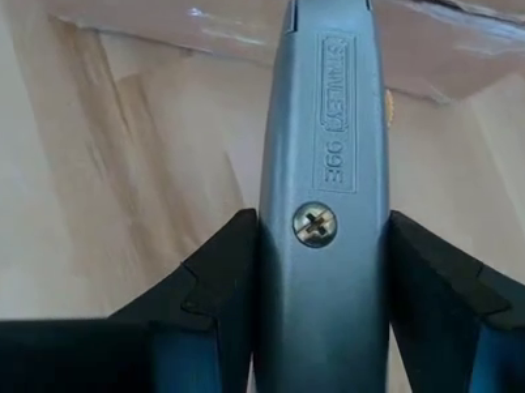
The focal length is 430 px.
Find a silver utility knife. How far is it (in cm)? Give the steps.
Pixel: (324, 210)
Edge pixels: (263, 184), (387, 186)
Size in pixels = √((387 - 263)² + (186 - 184)²) = 124 px
Physical size ≈ 2.8 cm
Depth = focal length · physical size / size in pixels = 430 · 2.8 / 124 = 9.7 cm
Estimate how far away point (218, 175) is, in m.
0.22
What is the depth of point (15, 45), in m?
0.23
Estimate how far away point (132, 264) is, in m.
0.21
